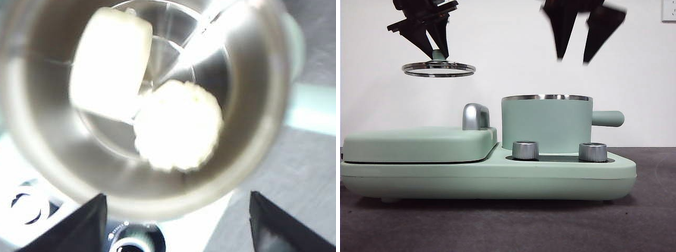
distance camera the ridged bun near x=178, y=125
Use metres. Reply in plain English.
Roughly 0.195 m.
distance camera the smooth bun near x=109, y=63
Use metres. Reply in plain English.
Roughly 0.187 m.
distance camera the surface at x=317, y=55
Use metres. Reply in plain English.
Roughly 0.309 m.
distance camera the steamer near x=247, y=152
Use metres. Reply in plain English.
Roughly 0.180 m.
